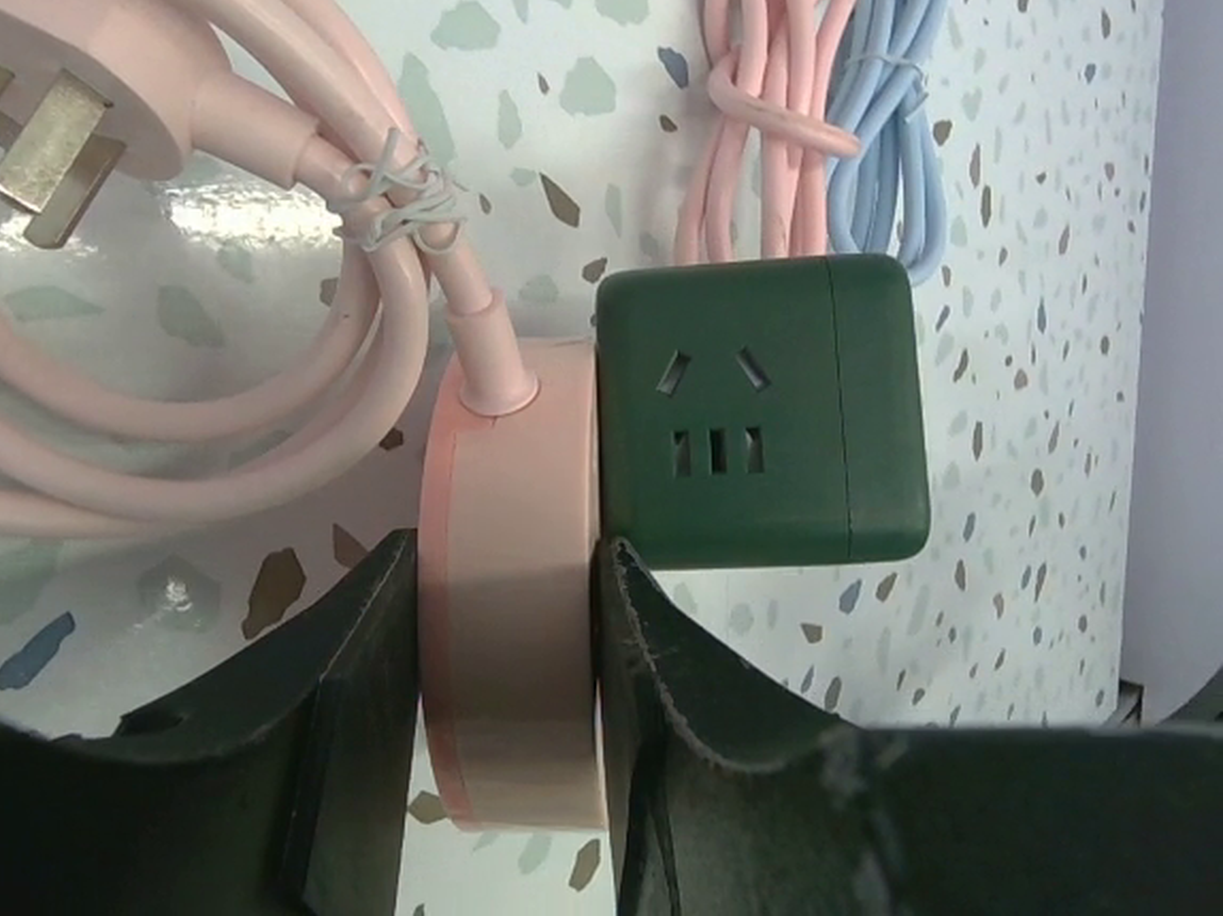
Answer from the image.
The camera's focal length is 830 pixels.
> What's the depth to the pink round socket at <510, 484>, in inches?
about 5.3 inches
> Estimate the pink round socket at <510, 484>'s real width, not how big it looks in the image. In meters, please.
about 0.027 meters
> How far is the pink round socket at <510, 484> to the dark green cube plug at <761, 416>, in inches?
about 1.8 inches
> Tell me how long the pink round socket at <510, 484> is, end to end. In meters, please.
about 0.069 meters
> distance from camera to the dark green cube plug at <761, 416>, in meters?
about 0.145 meters
